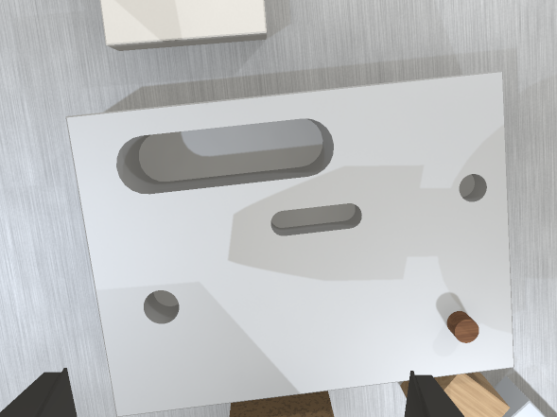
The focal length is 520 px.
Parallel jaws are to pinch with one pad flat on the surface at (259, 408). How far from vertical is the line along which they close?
90°
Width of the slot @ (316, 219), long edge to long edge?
0.9 cm
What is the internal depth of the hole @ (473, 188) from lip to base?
1.0 cm
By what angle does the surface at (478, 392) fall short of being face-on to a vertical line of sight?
0°
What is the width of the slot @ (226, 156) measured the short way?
2.0 cm
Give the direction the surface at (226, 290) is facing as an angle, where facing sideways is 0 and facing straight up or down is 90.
90°
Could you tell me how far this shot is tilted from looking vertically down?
11°
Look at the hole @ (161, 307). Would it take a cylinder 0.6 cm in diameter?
Yes
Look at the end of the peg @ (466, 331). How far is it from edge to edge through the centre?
0.9 cm
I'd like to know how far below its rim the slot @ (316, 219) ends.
1.3 cm
